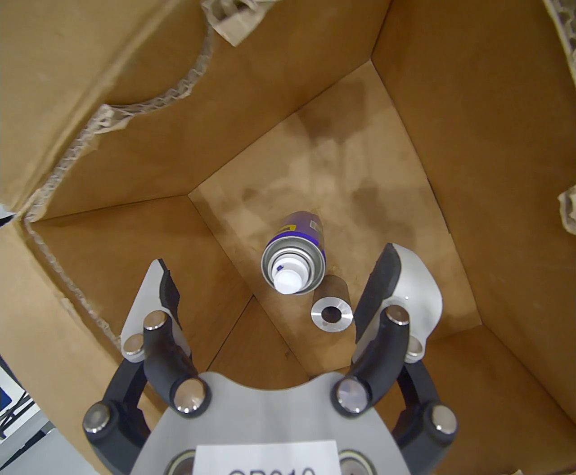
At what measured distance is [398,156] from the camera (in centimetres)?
20.0

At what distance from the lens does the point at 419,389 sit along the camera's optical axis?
0.071 meters

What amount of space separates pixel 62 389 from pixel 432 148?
12.39 inches

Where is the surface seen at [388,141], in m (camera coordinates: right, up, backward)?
(0.096, 0.088, -0.198)

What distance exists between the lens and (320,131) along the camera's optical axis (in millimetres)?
206

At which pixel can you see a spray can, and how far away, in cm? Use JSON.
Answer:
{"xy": [294, 264], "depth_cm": 13.4}

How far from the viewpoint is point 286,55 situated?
0.116m

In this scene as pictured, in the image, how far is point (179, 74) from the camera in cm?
8.9

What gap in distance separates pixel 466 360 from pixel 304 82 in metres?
0.289

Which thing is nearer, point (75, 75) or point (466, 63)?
point (75, 75)

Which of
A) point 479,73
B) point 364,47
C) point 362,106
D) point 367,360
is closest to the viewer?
point 367,360

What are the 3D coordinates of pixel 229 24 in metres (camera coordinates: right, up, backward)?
(-0.020, 0.076, -0.073)

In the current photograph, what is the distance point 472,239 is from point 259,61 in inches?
7.86

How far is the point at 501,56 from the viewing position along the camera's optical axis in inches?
2.82

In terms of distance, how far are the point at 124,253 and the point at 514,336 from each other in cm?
31.0

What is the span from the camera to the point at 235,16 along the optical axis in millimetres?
71

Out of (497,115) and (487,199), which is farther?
(487,199)

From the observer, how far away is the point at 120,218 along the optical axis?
0.165m

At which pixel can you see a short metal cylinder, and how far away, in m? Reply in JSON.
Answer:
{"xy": [331, 314], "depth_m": 0.210}
